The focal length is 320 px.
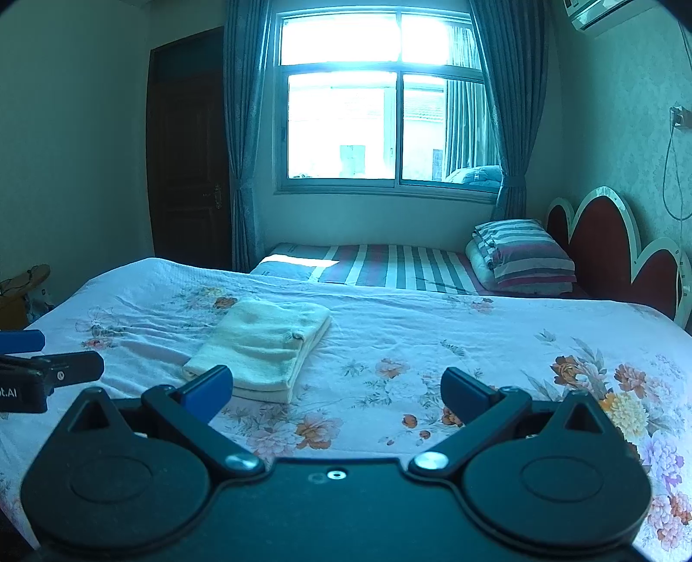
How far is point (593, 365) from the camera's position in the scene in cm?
48.1

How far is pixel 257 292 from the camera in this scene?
801 mm

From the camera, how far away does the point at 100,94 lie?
1.612m

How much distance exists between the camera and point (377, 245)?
2.287 m

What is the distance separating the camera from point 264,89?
192.0 centimetres

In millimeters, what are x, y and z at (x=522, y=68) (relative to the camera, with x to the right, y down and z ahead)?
(1265, -1554, 1543)

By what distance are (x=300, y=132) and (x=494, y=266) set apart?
1.635m

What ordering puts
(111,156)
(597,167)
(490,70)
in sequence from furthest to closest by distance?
(111,156), (490,70), (597,167)

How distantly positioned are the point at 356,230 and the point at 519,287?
3.969 feet

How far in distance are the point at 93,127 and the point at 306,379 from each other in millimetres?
2569

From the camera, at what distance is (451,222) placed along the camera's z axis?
2.148 m

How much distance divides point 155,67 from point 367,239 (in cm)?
241.0

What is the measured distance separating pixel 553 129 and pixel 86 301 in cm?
269.2

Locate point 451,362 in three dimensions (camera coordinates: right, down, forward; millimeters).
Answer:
(197, 119, 533)

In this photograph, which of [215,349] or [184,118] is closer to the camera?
[215,349]

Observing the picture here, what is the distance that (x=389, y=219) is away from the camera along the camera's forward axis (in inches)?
87.27

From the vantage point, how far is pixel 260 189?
7.338 feet

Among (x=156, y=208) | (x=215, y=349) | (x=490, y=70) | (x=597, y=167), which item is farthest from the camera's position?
(x=156, y=208)

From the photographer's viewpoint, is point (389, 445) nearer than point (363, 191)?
Yes

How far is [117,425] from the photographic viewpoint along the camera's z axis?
6.0cm

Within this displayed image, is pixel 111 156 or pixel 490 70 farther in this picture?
pixel 111 156

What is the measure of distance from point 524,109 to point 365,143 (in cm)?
118.7

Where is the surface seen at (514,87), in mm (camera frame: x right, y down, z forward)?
(1192, -1400, 1614)
